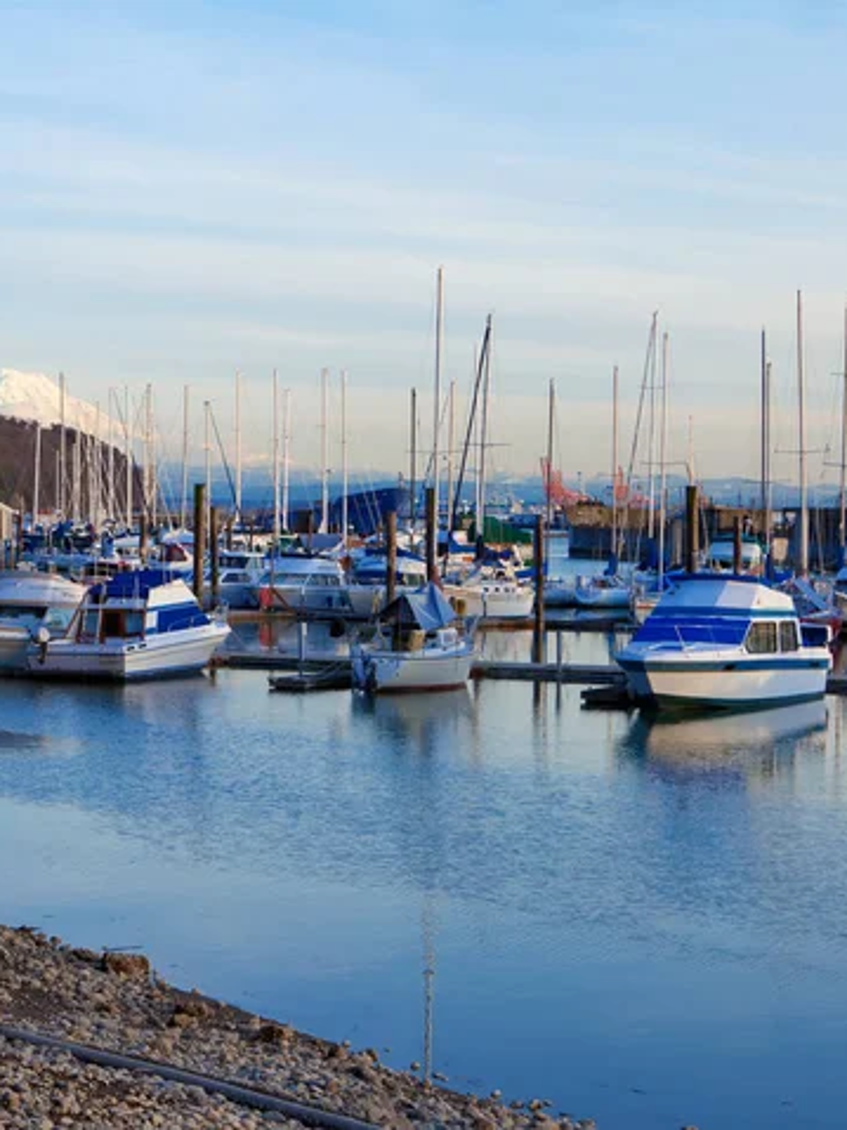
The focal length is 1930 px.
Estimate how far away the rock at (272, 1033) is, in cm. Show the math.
Edge pixels: (256, 1029), (295, 1041)
True size: about 29.2 cm
Size in the image = sqrt((295 - 256)^2 + (1041 - 1029)^2) = 41 px
Depth = focal length * true size / size in the image = 1930 * 29.2 / 41 = 1374.5 cm
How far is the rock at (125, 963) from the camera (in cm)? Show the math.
Edge pixels: (101, 961), (150, 967)
True size: about 40.9 cm
Size in the image = sqrt((150 - 101)^2 + (967 - 961)^2) = 49 px
Depth = focal length * true size / size in the image = 1930 * 40.9 / 49 = 1611.0 cm
